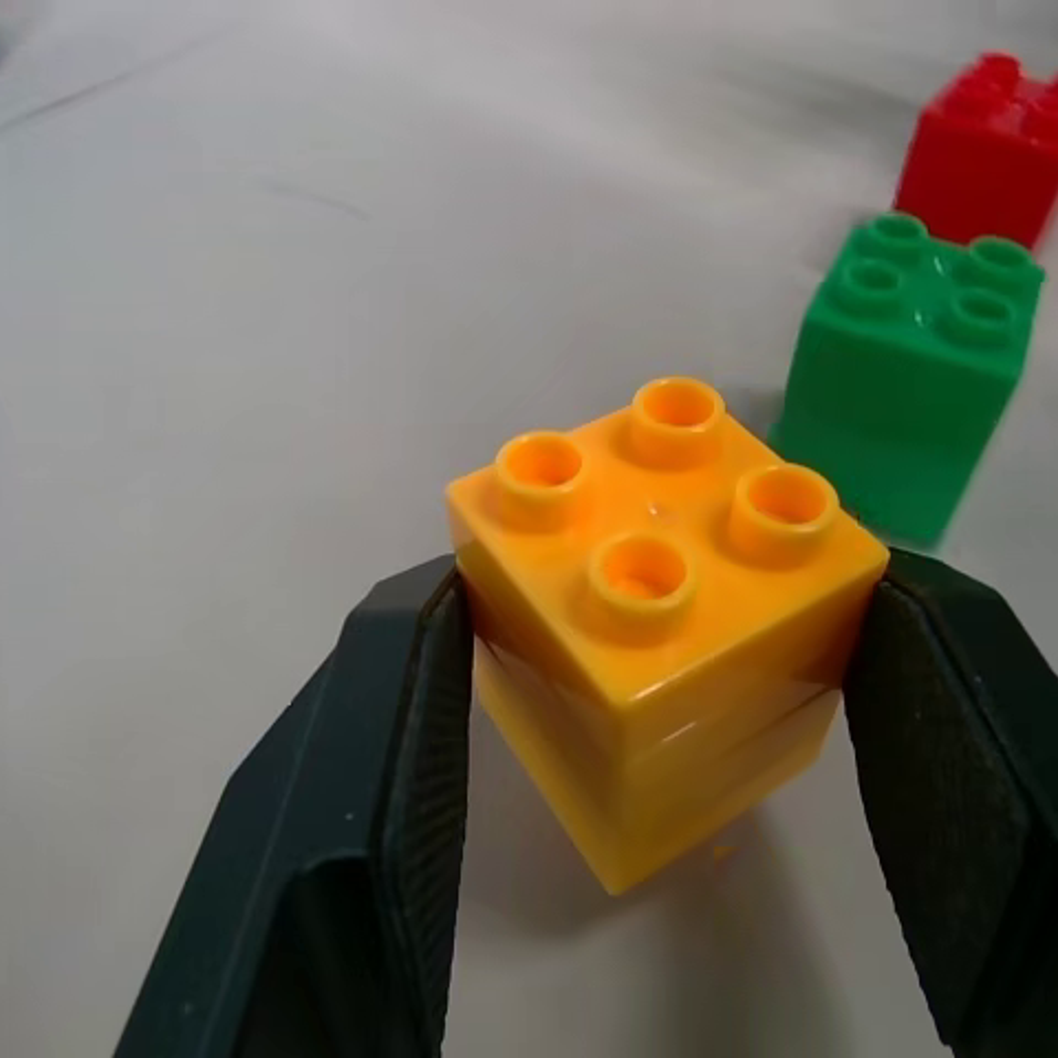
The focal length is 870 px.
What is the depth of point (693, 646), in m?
0.076
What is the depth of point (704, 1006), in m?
0.093
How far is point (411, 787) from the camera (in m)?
0.064
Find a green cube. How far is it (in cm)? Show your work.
Position in the image: (918, 325)
Edges: (807, 318), (1002, 415)
Size in pixels = sqrt((1002 - 807)**2 + (415 - 318)**2) = 218 px
True size ~ 3.1 cm
Distance from the camera = focal length * true size / size in pixels = 870 * 3.1 / 218 = 12.4 cm
